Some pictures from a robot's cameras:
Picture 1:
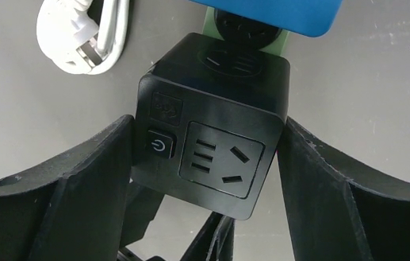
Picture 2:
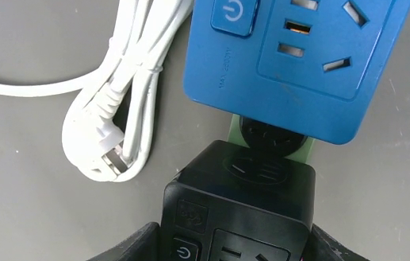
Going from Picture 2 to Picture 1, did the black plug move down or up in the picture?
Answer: up
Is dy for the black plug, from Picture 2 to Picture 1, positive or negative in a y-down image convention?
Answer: negative
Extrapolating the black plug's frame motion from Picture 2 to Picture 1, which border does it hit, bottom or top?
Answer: top
